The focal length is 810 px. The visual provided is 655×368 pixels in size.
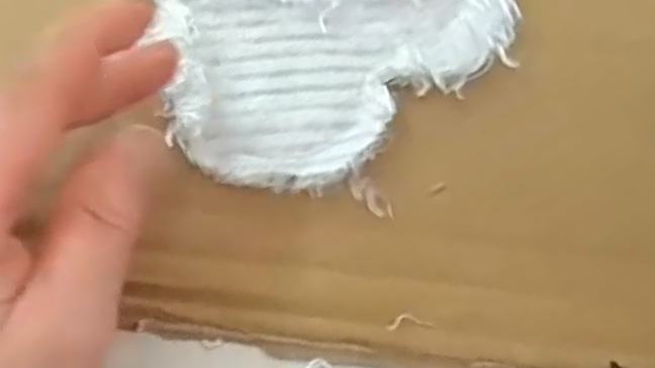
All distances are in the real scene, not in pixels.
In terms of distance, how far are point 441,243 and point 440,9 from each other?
0.09 metres

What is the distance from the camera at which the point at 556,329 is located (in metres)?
0.25

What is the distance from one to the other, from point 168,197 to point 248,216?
2.6 centimetres

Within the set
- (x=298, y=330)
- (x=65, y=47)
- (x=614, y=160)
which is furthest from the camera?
(x=614, y=160)

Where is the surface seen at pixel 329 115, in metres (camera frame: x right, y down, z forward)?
(0.000, -0.023, 0.268)

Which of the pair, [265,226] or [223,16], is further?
[223,16]

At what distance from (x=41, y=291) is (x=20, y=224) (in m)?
0.02

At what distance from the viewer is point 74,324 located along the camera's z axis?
185 mm

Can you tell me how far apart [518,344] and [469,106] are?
0.268 feet

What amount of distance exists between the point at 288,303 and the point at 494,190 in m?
0.08

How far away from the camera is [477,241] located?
25.7cm

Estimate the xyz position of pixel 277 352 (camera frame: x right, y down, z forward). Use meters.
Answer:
(-0.015, 0.052, 0.245)

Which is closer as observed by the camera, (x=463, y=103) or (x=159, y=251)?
(x=159, y=251)

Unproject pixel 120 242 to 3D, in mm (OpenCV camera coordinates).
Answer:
(-51, 14, 199)

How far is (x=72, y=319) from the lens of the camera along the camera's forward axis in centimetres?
18.5

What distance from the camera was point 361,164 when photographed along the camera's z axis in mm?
262

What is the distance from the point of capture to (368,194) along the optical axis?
258 mm

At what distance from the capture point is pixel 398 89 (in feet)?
0.90

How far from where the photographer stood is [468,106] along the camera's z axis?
0.910 ft

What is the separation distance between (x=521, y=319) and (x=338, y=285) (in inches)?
2.26

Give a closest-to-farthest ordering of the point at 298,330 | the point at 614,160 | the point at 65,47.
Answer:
1. the point at 65,47
2. the point at 298,330
3. the point at 614,160

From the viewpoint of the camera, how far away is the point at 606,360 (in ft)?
0.81

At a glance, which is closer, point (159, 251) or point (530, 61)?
point (159, 251)
